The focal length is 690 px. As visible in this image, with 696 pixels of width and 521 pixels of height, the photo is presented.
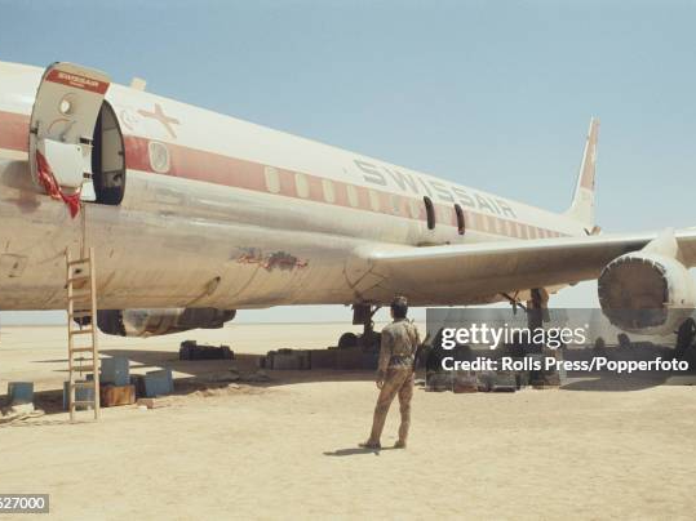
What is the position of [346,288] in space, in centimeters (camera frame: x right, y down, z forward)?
(-3, 56, 1400)

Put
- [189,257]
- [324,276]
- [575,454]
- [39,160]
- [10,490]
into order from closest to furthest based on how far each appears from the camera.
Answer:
[10,490], [575,454], [39,160], [189,257], [324,276]

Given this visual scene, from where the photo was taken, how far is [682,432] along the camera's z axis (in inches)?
288

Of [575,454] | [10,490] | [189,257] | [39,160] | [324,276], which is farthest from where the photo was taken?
[324,276]

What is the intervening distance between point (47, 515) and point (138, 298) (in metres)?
5.75

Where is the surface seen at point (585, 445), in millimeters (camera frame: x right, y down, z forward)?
(2325, 1813, 6714)

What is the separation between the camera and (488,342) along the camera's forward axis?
17417 millimetres

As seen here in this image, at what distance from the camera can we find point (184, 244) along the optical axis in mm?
9978

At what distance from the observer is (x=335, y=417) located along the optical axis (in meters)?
8.82

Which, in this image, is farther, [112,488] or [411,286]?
[411,286]

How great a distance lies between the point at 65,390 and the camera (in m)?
10.2

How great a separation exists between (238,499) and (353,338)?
15958mm

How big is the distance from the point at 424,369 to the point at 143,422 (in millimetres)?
8845

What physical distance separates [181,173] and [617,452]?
22.4ft

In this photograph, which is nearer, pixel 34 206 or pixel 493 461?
pixel 493 461

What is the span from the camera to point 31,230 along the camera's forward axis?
27.5 feet

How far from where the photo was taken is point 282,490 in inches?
205

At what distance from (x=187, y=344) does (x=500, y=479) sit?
16.5 metres

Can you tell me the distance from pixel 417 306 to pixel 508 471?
40.8 feet

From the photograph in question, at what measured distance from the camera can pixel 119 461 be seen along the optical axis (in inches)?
249

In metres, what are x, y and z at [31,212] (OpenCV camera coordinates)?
(-3.81, -0.58, 8.34)

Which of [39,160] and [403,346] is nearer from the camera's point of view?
[403,346]

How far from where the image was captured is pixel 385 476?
18.4 ft
